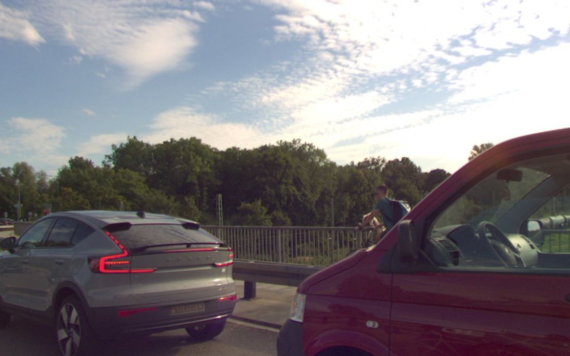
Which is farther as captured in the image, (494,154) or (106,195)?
(106,195)

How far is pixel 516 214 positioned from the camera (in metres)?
3.73

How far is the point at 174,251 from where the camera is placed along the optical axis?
201 inches

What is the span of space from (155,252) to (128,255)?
0.26 metres

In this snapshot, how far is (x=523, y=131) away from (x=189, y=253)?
12.0ft

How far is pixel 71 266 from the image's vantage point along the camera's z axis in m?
5.13

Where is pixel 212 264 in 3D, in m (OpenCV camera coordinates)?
(-0.78, 0.91, 5.49)

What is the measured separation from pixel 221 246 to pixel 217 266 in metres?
0.23

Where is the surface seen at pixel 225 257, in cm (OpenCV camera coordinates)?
(-67, 87, 568)

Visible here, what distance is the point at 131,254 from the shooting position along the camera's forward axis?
4978 millimetres

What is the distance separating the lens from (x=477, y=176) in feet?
8.17

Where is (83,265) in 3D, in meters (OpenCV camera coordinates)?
(-2.02, 0.85, 5.08)

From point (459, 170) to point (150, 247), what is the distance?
136 inches

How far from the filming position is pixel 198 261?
5372 millimetres

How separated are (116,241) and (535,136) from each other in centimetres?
394

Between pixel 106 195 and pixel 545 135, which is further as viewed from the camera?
pixel 106 195

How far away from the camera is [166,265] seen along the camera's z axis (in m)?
5.09

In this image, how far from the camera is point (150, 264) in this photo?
4988mm

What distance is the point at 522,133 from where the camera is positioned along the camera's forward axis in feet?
8.04

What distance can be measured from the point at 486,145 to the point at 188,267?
11.7 feet
